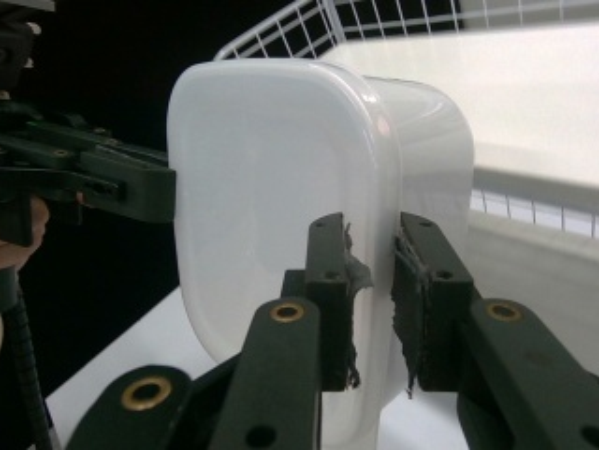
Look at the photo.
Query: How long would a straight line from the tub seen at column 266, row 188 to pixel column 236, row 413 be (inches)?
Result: 4.0 inches
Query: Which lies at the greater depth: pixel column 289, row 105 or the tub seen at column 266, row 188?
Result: the tub seen at column 266, row 188
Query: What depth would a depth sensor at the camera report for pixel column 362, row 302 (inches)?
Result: 4.1 inches
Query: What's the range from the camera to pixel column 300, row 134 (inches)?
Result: 4.6 inches
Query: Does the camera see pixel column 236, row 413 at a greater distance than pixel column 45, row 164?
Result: no
